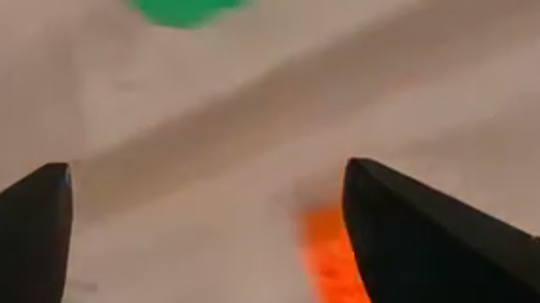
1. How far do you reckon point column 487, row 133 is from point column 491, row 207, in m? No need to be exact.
Somewhere around 0.03 m.
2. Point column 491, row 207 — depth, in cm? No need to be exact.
It's roughly 24 cm from the lens.
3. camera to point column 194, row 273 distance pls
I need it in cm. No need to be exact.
Estimated at 25 cm.
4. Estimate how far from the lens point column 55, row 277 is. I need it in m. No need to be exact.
The depth is 0.09 m.
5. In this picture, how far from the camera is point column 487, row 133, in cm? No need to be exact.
About 22 cm.
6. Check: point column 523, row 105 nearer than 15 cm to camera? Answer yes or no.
No.
